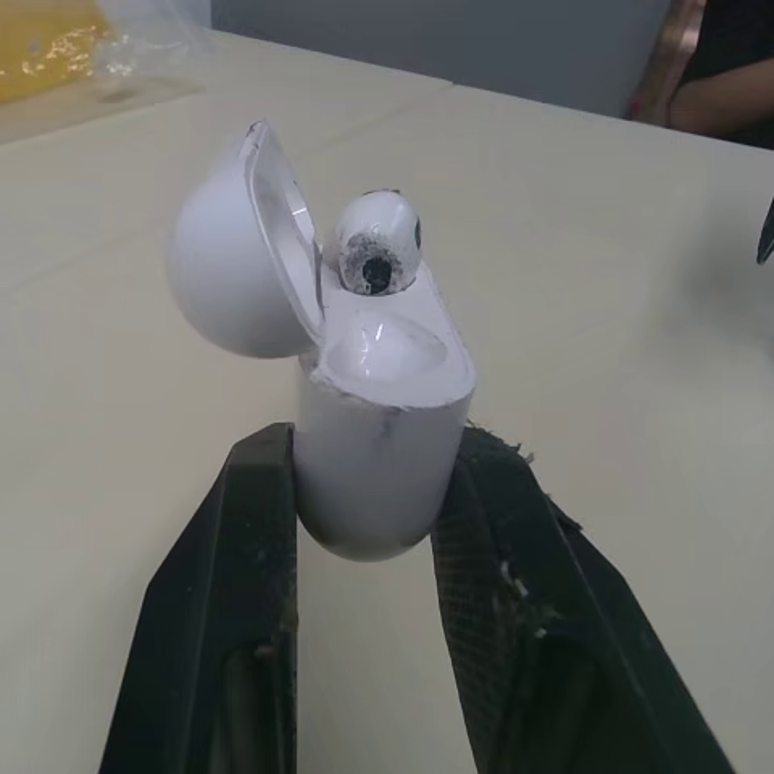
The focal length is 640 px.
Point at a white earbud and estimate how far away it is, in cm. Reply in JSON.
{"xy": [371, 249], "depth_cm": 7.6}
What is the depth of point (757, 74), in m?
0.849
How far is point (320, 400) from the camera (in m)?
0.069
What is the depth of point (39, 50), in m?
0.463
